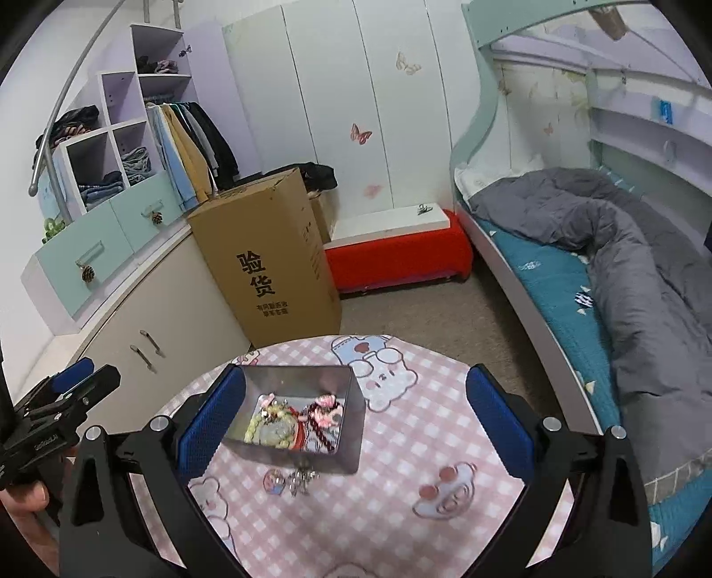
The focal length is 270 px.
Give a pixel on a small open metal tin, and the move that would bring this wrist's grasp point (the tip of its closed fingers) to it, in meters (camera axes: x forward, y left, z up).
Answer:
(347,445), offset (0.082, 0.008, -0.098)

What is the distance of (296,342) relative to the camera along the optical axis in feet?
1.306

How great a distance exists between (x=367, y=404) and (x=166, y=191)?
3.933 feet

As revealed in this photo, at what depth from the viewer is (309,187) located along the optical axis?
1293mm

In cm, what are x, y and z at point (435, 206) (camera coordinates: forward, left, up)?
(151.7, -46.9, 48.8)

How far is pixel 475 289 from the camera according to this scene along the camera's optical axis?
145.7 cm

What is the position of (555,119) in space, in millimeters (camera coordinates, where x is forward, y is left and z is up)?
(1144, -1277, 1084)

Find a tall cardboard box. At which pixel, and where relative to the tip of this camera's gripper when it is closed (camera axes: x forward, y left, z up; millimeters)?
(272, 267), offset (946, 337, 126)

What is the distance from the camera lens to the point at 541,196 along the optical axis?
103.0cm

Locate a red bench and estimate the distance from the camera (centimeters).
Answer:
(396,262), 144.1 centimeters

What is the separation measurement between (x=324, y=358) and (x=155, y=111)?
131.9cm

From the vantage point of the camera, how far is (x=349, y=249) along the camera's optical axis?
139.8 cm

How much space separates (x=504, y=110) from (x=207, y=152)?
5.480 feet

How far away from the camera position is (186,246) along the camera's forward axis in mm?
967

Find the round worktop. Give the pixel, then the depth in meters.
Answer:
(401, 503), 0.192 meters

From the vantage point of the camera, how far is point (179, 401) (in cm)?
33.8

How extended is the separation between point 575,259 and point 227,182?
66.37 inches

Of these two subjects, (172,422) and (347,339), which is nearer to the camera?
(172,422)

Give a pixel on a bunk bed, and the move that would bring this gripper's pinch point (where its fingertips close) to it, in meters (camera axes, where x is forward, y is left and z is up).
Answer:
(543, 277), offset (0.655, -0.642, 0.078)

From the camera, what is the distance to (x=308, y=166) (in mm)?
1242

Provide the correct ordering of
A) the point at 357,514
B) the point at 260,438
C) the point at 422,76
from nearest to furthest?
the point at 357,514, the point at 260,438, the point at 422,76

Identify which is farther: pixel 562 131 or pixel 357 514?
pixel 562 131
